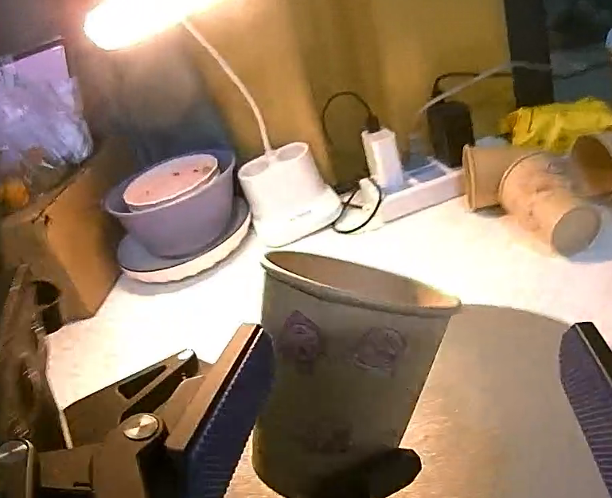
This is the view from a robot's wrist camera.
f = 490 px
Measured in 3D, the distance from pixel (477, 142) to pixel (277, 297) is 475 mm.
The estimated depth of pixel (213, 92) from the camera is 559 mm.
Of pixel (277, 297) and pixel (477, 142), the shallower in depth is pixel (277, 297).
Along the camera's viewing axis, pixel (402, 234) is 497 mm out.
